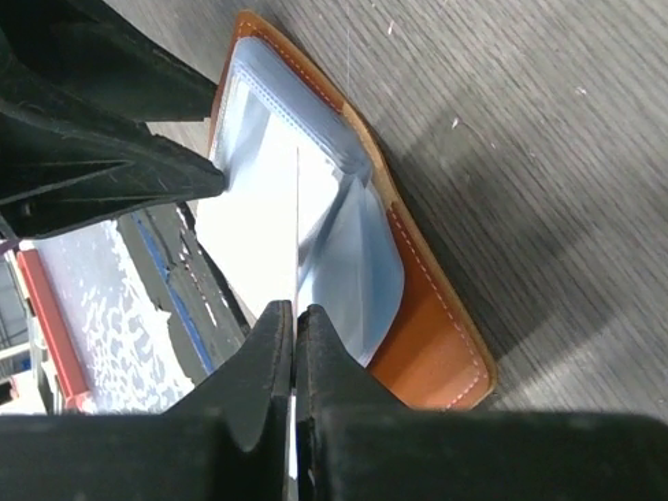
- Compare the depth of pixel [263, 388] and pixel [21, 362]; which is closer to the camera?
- Pixel [263, 388].
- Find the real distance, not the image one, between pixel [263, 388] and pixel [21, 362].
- 3807 mm.
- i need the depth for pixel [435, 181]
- 171 mm.
